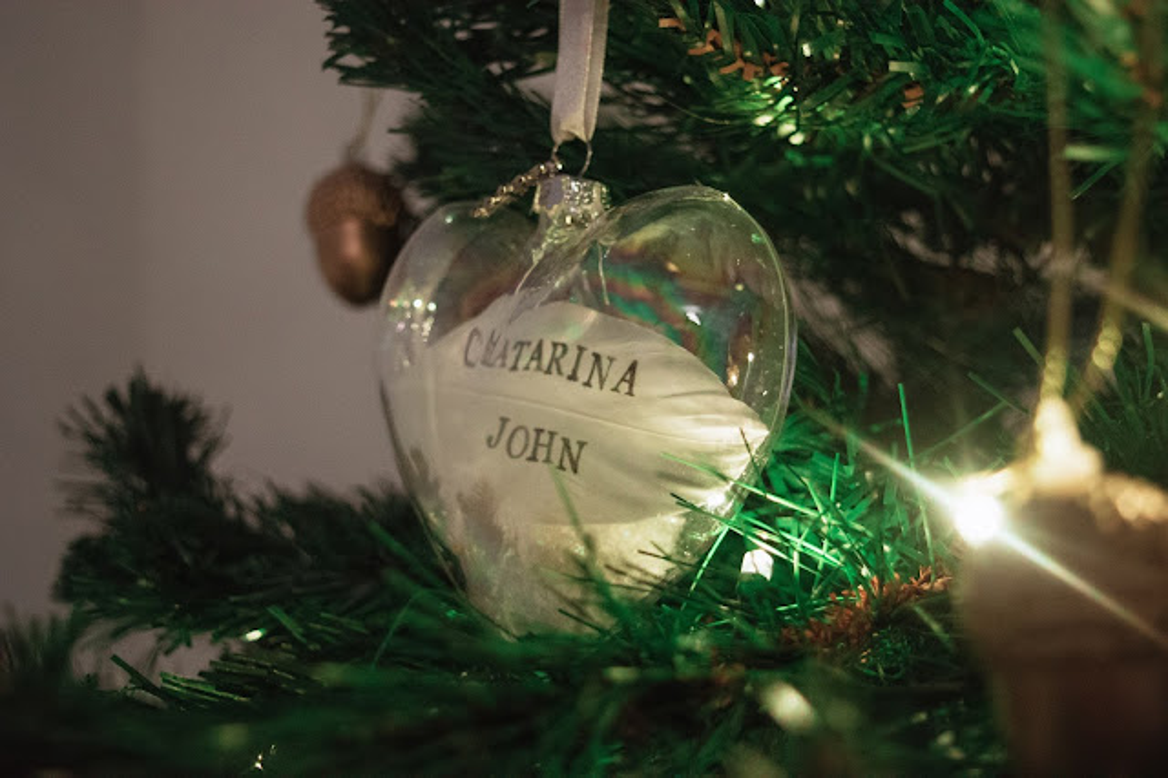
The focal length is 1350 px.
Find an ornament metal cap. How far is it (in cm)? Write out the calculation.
Pixel: (572, 199)
Opposite edges: (535, 198), (608, 201)
Size in pixels = √((608 − 535)² + (201 − 198)²) = 73 px
Actual size ≈ 1.4 cm
Depth = focal length × actual size ÷ size in pixels = 1350 × 1.4 ÷ 73 = 25.9 cm
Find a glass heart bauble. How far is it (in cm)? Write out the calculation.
Pixel: (581, 389)
Opposite edges: (468, 594), (705, 189)
Size in pixels = √((705 − 468)² + (594 − 189)²) = 469 px
Actual size ≈ 8.3 cm
Depth = focal length × actual size ÷ size in pixels = 1350 × 8.3 ÷ 469 = 23.9 cm
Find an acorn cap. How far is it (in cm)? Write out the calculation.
Pixel: (353, 198)
Opposite edges: (307, 207), (400, 194)
Size in pixels = √((400 − 307)² + (207 − 194)²) = 94 px
Actual size ≈ 2.5 cm
Depth = focal length × actual size ÷ size in pixels = 1350 × 2.5 ÷ 94 = 35.9 cm
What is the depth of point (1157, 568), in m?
0.170
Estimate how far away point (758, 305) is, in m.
0.238
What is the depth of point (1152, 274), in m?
0.289
